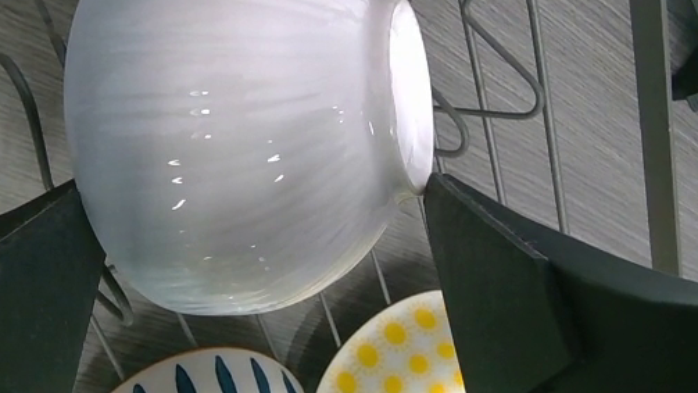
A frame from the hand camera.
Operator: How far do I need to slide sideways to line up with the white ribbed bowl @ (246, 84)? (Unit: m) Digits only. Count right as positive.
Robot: -0.004
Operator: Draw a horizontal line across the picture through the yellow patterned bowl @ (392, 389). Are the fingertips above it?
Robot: yes
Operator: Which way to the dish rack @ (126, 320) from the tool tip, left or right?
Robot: left
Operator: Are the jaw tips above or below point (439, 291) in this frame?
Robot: above
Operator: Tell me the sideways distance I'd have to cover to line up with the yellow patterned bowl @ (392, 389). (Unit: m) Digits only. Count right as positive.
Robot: 0.053
